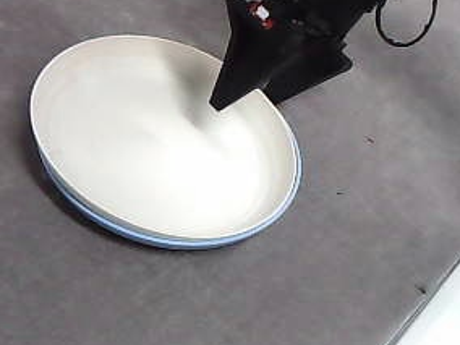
Am I right that the white plate seen at <166, 169> is wider than 31 cm?
No

What's the z-distance of the white plate seen at <166, 169> from the camera, in cm? Number only.
55.9

